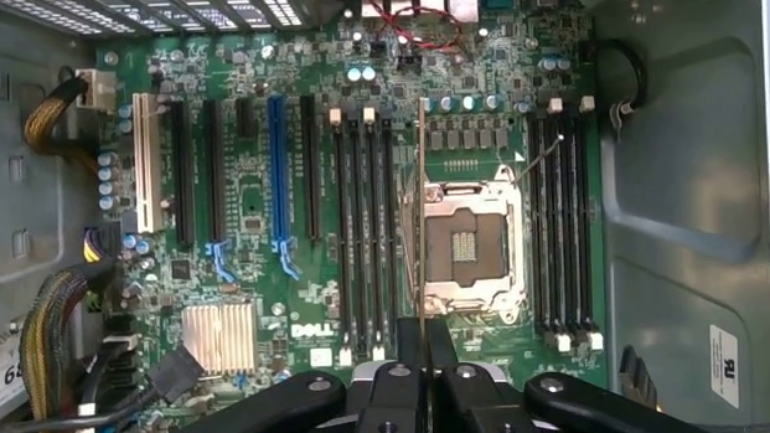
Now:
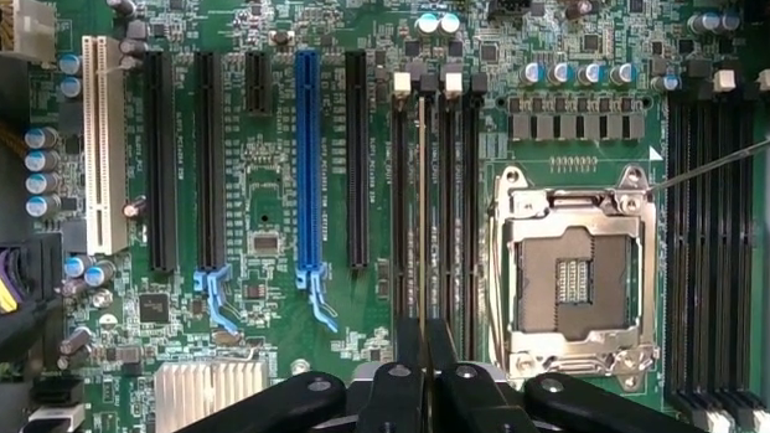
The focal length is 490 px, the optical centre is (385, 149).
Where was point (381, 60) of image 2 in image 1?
[326, 99]
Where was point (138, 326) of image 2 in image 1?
[170, 282]
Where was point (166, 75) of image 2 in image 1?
[185, 115]
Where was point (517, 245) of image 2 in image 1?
[422, 221]
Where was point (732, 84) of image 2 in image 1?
[560, 108]
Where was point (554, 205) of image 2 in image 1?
[447, 193]
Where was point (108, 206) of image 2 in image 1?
[150, 201]
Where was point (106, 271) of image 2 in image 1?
[149, 244]
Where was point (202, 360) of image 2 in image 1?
[213, 303]
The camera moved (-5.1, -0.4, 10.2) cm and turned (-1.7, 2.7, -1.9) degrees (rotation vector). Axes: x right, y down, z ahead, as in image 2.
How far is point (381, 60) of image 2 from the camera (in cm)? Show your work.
Same point in image 1: (326, 99)
Lens distortion: small
Without the rotation = (326, 99) rotated by (1.7, -2.7, 1.9) degrees = (304, 82)
Parallax in x = 304 - 381 = -77 px
Pixels from centre = 304 - 385 = -81 px
Depth = (focal length * move right - pixels from centre * move ahead) / parallax = (490 * (-5.1) - (-81) * 10.2) / (-77) = (-2499 - (-826.2)) / (-77) = -1672.8 / (-77) = 21.7 cm
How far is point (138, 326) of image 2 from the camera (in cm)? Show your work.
Same point in image 1: (170, 282)
Lens distortion: small
Without the rotation = (170, 282) rotated by (1.7, -2.7, 1.9) degrees = (139, 262)
Parallax in y = 262 - 326 = -64 px
Pixels from centre = 262 - 149 = 113 px
Depth = (focal length * move down - pixels from centre * move ahead) / parallax = (490 * (-0.4) - 113 * 10.2) / (-64) = (-196 - 1152.6) / (-64) = -1348.6 / (-64) = 21.1 cm
